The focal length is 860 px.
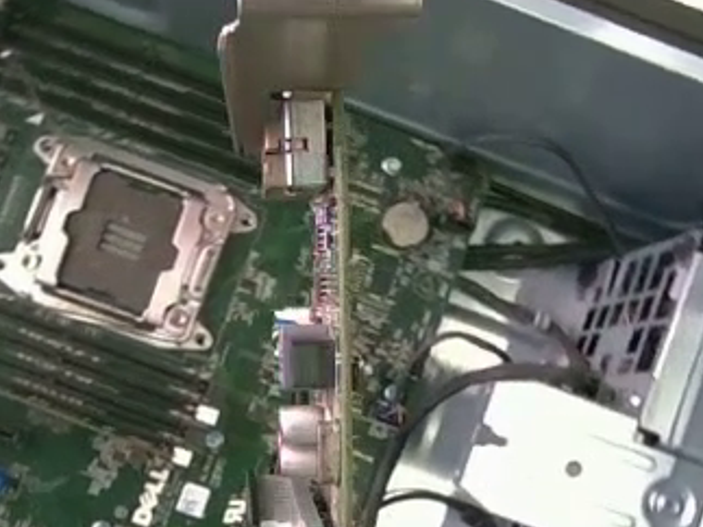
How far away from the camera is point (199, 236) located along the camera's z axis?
0.37m

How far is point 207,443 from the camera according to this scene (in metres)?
0.36

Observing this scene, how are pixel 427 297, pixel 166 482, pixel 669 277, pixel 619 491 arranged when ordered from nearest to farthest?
pixel 619 491 → pixel 669 277 → pixel 166 482 → pixel 427 297

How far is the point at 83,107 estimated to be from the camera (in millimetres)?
374

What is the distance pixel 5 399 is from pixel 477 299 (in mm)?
216

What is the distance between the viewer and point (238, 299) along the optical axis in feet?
1.23

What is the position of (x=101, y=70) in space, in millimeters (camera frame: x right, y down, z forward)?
(-110, -85, 377)

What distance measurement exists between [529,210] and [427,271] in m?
0.06

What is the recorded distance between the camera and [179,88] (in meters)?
0.38

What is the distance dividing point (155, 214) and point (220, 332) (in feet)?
0.19

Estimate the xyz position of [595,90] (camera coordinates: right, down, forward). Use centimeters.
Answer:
(7.7, -5.5, 29.1)

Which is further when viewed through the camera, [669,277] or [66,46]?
[66,46]

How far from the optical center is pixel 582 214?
0.41 metres

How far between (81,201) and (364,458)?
0.17 metres

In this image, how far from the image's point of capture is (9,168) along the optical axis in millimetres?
368

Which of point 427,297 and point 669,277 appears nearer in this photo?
point 669,277

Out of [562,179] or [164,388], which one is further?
[562,179]

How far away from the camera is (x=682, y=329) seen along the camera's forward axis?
31.7 centimetres

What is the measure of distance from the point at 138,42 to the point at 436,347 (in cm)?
19.0

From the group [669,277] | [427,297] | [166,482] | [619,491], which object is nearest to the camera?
[619,491]

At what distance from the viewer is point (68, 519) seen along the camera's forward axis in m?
0.35

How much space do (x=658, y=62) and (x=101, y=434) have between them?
253mm

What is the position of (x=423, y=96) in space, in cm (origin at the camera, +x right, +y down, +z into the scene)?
(2.8, -6.6, 35.7)
